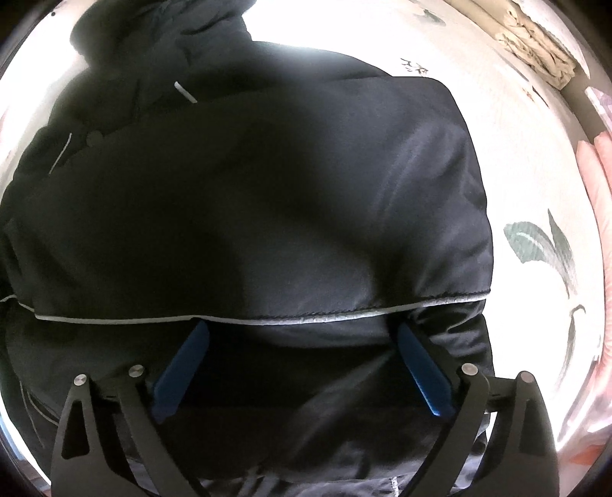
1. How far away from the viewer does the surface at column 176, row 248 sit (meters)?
about 0.103 meters
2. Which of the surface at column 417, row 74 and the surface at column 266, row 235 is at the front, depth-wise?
the surface at column 266, row 235
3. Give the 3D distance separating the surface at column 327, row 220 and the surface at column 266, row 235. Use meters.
about 0.029 meters
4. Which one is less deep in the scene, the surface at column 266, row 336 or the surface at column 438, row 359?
the surface at column 438, row 359
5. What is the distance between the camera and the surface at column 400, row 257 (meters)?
about 0.110 meters
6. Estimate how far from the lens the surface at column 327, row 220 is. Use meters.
about 0.108 meters
